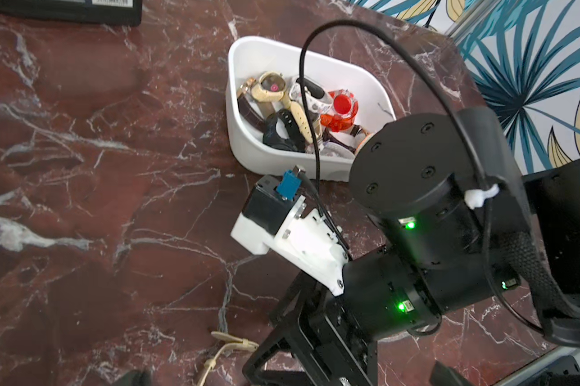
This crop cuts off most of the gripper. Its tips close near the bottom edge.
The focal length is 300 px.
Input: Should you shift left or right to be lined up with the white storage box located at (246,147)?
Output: left
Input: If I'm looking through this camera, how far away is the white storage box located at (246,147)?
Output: approximately 13.0 inches
